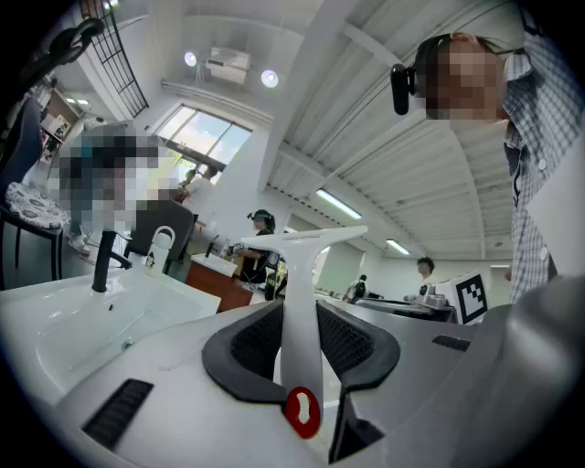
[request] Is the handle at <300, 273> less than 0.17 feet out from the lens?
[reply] no
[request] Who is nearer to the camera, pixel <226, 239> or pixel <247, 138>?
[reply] pixel <226, 239>
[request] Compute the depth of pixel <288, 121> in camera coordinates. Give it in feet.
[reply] 5.1
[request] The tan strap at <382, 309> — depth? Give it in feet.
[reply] can't see any tan strap
